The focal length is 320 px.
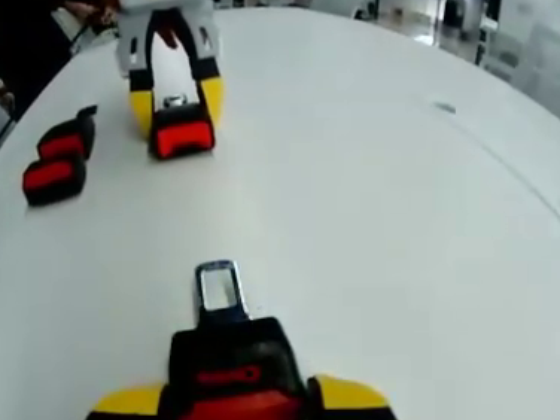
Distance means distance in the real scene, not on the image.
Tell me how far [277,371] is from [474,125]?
0.430 metres

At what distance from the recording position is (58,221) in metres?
0.187

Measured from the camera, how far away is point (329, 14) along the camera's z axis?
135.3cm

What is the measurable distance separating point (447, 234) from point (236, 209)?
149 millimetres

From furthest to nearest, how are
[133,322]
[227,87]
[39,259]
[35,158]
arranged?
[227,87] > [35,158] > [39,259] > [133,322]

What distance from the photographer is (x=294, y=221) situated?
0.654ft

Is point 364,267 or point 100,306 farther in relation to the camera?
point 364,267

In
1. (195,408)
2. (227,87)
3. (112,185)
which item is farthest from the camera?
(227,87)

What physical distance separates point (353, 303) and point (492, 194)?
0.199m

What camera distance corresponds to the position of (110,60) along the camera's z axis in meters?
0.574

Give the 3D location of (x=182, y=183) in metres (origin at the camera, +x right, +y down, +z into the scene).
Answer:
(-0.071, -0.020, 0.223)

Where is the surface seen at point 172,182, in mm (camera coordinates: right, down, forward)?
(-79, -22, 224)

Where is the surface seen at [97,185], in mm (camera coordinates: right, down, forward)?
(-143, -23, 220)

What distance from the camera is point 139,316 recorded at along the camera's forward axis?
0.140 m

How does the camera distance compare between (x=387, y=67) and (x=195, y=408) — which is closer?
(x=195, y=408)

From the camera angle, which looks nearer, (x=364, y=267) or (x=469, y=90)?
(x=364, y=267)

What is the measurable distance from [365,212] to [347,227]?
0.86 inches

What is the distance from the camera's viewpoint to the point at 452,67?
2.262ft

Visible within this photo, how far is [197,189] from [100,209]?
7.2 centimetres

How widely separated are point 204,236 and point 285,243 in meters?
0.048

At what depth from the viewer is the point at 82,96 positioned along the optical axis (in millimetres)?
393

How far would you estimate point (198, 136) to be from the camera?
0.233m

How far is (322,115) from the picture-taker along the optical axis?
0.327 meters
